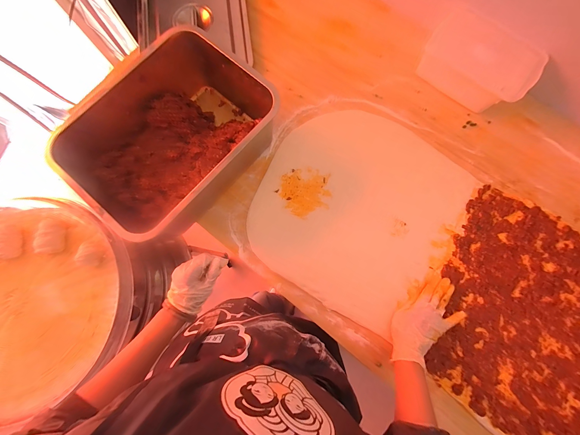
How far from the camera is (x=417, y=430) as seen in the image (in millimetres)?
344

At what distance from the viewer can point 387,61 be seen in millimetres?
692

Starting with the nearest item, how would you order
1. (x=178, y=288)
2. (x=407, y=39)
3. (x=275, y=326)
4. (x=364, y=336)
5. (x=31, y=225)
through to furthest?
(x=178, y=288)
(x=275, y=326)
(x=364, y=336)
(x=31, y=225)
(x=407, y=39)

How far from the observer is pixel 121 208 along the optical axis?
560mm

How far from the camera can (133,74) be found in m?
0.523

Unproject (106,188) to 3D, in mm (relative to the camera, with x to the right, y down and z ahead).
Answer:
(-413, -66, 566)

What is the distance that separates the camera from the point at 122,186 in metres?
0.583

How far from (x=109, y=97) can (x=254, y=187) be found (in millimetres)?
349

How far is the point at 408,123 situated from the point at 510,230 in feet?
1.177

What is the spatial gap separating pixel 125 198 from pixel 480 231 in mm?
822

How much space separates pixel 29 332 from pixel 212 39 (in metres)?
0.830

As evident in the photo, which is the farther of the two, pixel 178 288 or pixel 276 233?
pixel 276 233

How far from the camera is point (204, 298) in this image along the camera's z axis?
0.442m

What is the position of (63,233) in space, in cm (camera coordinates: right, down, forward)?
(-53.7, 3.8, 59.7)

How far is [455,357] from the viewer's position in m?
0.535

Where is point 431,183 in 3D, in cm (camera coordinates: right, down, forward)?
(35.2, -8.5, 62.7)

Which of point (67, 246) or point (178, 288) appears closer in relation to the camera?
point (178, 288)

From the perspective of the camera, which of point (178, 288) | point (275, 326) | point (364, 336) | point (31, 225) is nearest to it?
point (178, 288)

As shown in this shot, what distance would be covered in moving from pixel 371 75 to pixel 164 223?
644 millimetres

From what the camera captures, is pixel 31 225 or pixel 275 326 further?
pixel 31 225

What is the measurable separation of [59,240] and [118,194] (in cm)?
18.8

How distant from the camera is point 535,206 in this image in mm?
617

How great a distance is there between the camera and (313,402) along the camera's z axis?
0.284m
